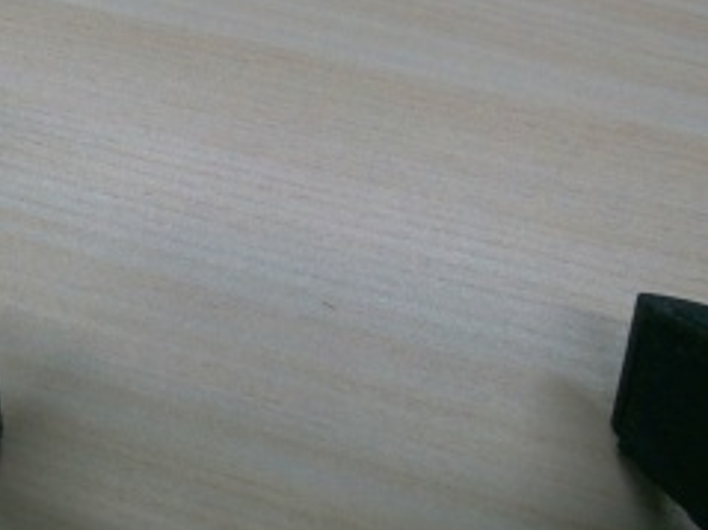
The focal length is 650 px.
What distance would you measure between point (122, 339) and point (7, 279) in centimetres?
2.3

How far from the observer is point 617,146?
0.13 meters

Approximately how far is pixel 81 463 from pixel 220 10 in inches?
3.72

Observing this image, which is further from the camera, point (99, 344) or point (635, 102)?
point (635, 102)

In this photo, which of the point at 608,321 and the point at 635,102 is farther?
the point at 635,102

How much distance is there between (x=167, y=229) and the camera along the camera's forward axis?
0.11m

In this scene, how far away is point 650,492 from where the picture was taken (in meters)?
0.10

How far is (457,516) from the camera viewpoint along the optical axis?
0.308 feet

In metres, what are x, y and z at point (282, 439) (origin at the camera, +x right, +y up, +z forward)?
(-0.011, -0.026, 0.095)

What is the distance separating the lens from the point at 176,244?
10.7 cm

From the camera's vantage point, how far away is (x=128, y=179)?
111 millimetres

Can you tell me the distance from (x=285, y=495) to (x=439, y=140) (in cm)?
7.0

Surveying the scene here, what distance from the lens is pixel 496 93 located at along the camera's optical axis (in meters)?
0.13

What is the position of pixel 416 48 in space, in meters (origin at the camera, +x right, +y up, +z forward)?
(0.012, 0.044, 0.134)

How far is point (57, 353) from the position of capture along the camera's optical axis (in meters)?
0.10

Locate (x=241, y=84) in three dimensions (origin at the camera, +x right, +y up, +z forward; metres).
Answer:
(-0.022, 0.035, 0.124)

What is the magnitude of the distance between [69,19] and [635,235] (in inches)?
4.59

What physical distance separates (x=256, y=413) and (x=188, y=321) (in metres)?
0.02

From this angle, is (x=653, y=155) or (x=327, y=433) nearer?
(x=327, y=433)

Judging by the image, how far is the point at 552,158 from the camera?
0.413ft
